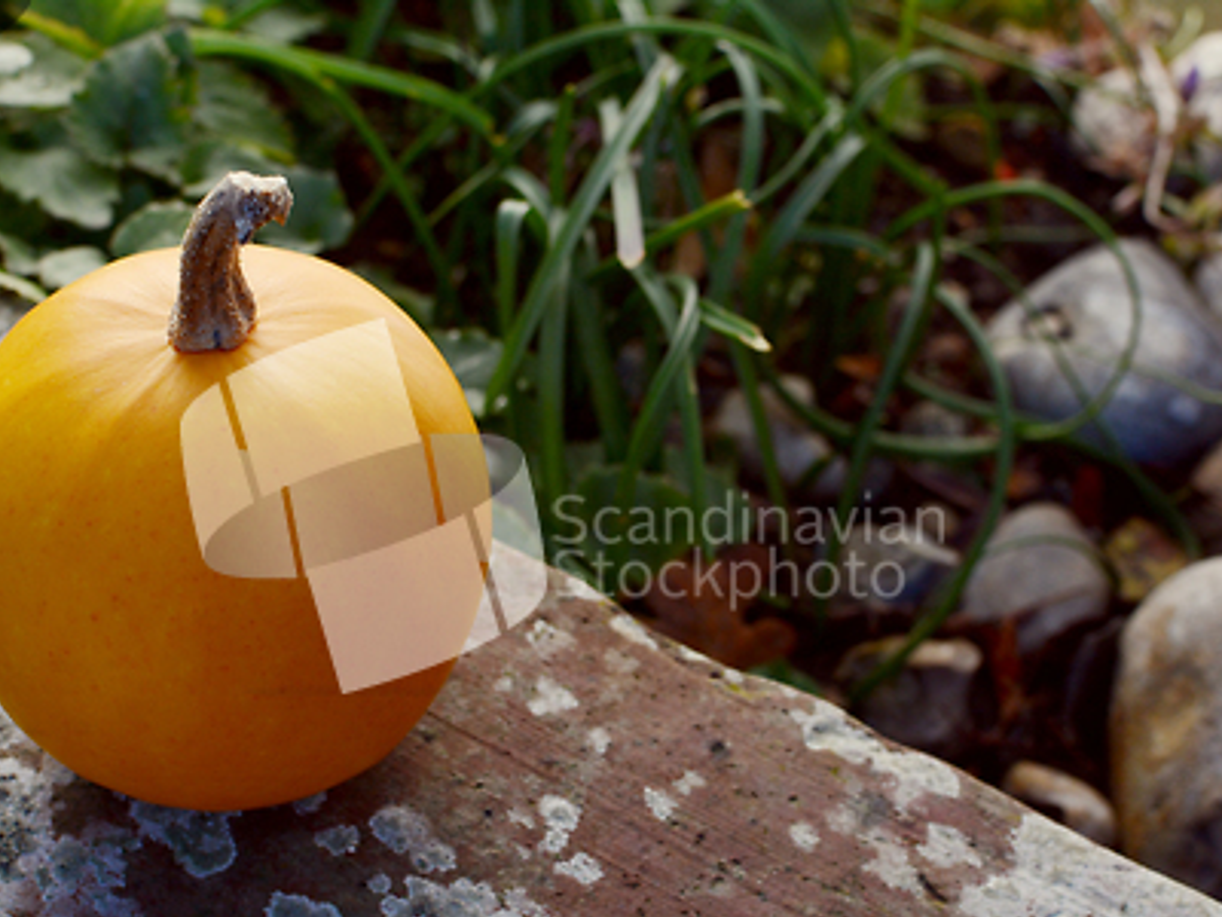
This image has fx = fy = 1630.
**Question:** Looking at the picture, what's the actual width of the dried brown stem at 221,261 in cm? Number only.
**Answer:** 1.7

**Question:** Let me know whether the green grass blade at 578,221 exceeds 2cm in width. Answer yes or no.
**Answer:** no

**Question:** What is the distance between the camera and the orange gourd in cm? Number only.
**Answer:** 35.4

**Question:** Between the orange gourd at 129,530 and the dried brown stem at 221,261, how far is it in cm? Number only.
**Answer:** 6.2

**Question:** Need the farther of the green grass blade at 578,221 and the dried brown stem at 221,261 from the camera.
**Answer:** green grass blade

